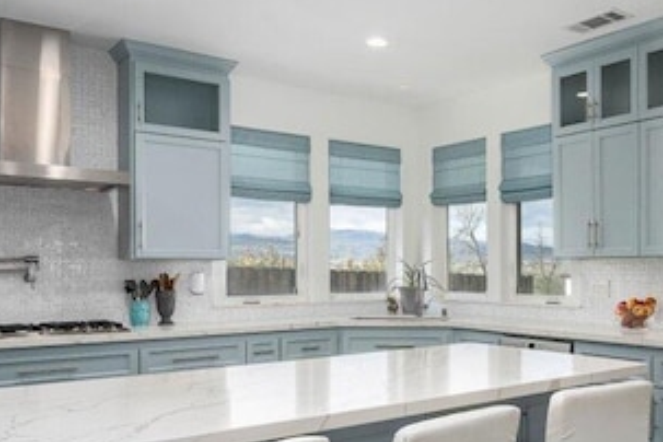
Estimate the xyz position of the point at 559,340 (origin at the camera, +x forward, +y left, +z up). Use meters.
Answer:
(4.19, -1.37, -0.72)

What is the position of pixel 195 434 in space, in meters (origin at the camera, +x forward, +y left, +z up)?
(1.73, 0.30, -0.49)

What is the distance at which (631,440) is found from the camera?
7.09ft

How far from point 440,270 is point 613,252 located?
2025mm

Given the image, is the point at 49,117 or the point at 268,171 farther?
the point at 268,171

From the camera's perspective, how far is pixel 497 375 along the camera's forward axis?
2413mm

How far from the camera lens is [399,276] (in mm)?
6220

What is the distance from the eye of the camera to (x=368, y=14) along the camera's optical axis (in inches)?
161

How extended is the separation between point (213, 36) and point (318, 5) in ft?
2.90

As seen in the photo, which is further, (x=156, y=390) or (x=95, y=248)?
(x=95, y=248)

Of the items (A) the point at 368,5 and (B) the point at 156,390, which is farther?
(A) the point at 368,5

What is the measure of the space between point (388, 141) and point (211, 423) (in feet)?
15.1

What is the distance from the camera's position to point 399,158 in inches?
246

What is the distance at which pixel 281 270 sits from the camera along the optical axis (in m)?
5.79

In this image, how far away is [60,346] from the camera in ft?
13.9

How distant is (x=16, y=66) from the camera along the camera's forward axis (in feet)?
14.9

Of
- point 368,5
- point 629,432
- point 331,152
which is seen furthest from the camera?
point 331,152

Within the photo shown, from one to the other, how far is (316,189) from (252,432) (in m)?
4.13

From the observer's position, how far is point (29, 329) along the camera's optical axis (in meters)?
4.51

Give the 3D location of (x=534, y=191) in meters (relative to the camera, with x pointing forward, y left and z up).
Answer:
(5.13, -1.48, 0.22)

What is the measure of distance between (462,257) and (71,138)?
9.63 feet

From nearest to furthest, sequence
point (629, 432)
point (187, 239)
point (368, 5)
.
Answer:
point (629, 432) → point (368, 5) → point (187, 239)

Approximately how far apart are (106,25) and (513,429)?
3.55 m
